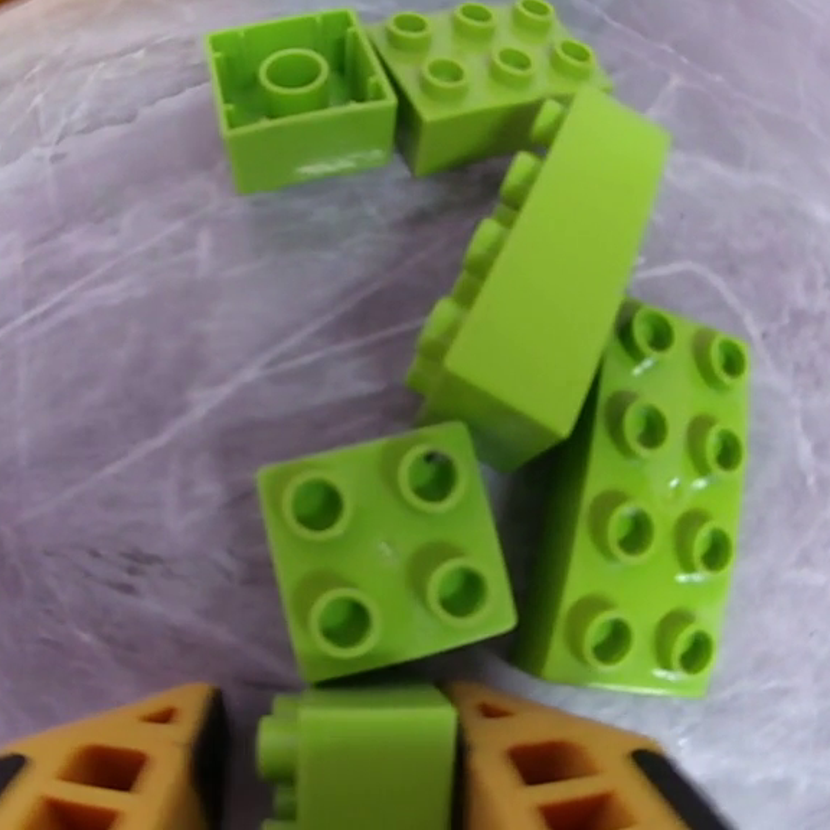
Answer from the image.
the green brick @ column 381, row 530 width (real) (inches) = 1.2
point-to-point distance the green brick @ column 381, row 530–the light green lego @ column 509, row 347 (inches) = 1.2
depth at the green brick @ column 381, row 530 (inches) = 3.2
